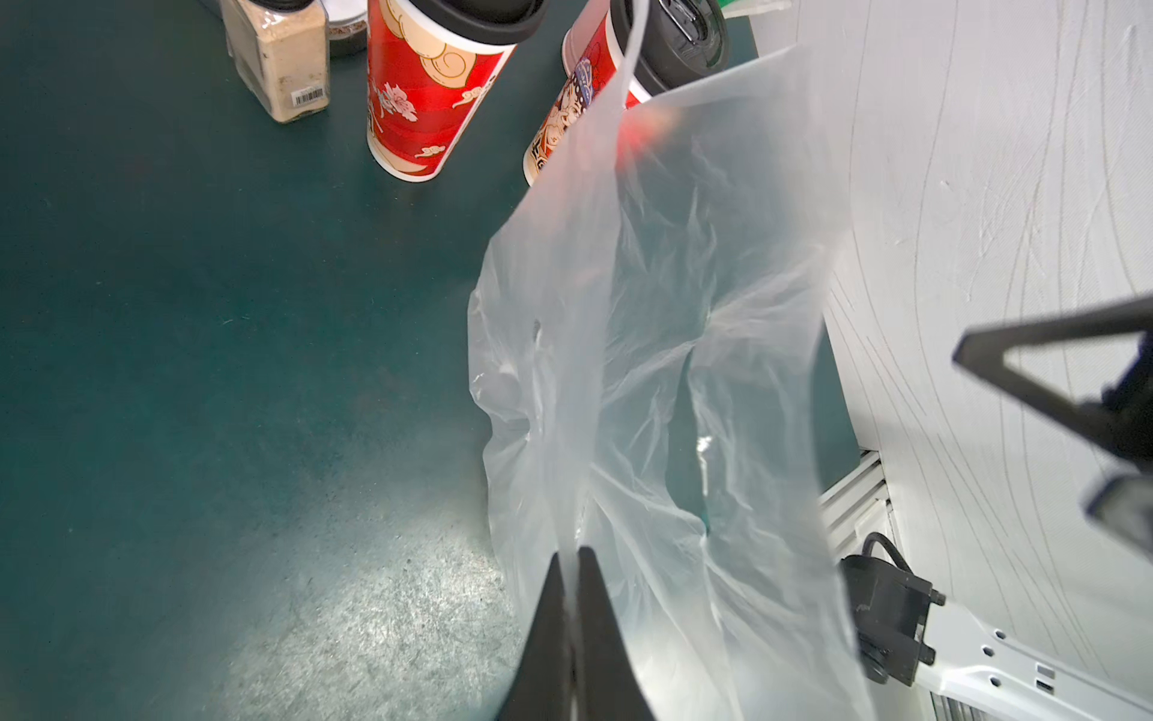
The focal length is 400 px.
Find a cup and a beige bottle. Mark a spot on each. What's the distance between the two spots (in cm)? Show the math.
Cup: at (442, 46), depth ≈ 19.4 cm
Beige bottle: at (274, 31), depth ≈ 21.6 cm
Difference in the image plane ≈ 10.0 cm
Depth difference = 21.6 − 19.4 = 2.2 cm
Distance = √(difference in the image plane² + depth difference²) = √(10.0² + 2.2²) = 10.2 cm
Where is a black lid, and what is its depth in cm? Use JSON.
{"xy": [686, 36], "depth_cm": 23.1}
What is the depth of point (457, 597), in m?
0.30
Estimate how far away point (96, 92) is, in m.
0.24
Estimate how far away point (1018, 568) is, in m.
0.52
